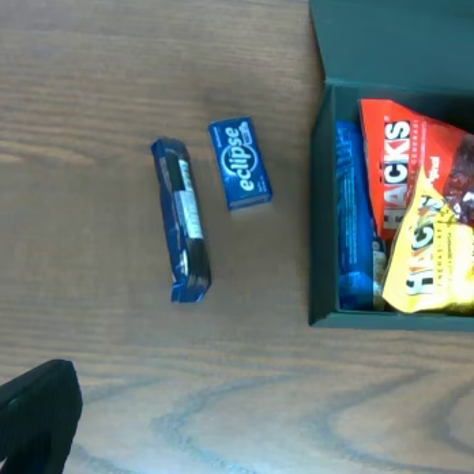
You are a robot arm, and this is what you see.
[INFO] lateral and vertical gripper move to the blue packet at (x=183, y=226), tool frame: left: 7.4 cm and down: 7.9 cm
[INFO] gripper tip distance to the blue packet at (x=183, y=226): 26.5 cm
